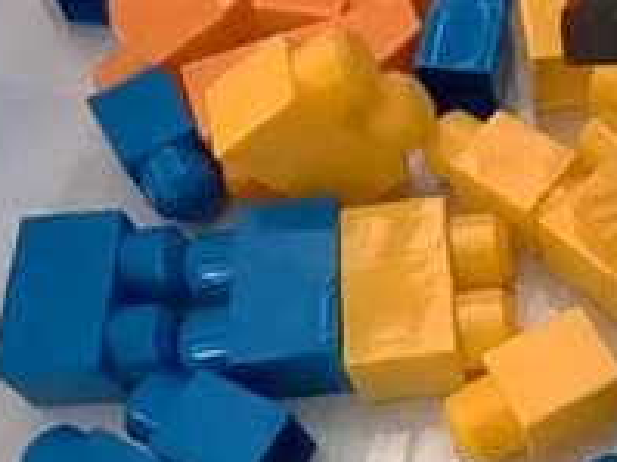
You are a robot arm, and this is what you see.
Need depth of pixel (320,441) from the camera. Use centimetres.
35.7
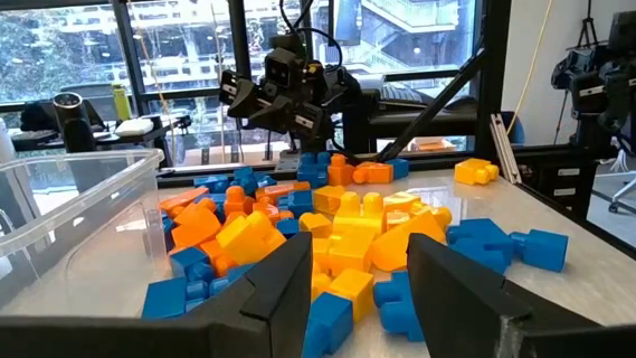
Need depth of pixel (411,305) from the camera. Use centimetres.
31.1
